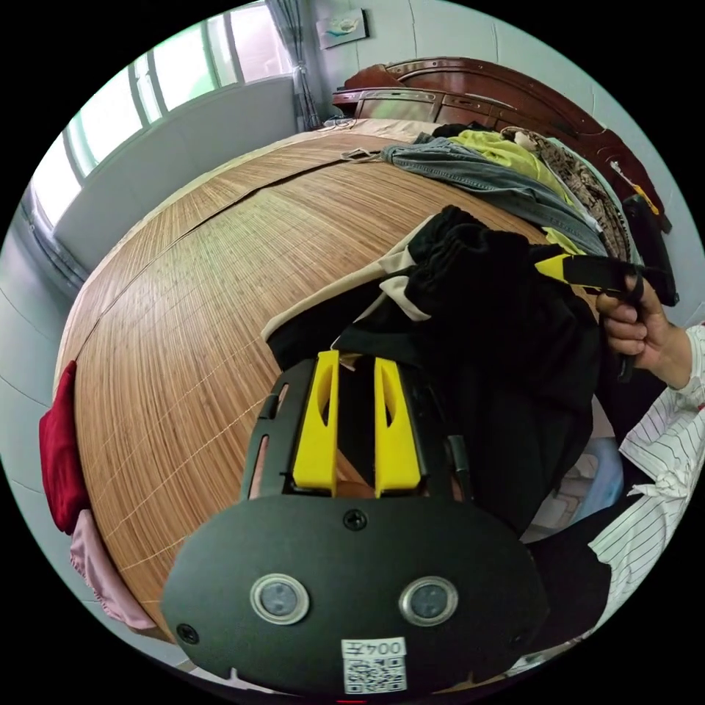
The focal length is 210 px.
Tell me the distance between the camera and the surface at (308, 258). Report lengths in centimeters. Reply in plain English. It's roughly 33.0 centimeters from the lens.
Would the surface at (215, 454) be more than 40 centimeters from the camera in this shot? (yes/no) No.
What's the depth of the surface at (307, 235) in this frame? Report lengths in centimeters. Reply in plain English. Maybe 36.0 centimeters.
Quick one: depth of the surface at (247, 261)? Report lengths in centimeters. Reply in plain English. I'd say 34.4 centimeters.
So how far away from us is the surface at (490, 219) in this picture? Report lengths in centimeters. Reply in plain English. About 37.2 centimeters from the camera.
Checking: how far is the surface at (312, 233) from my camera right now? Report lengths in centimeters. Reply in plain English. It's about 36.1 centimeters away.
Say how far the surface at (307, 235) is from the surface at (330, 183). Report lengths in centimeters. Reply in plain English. About 28.3 centimeters apart.
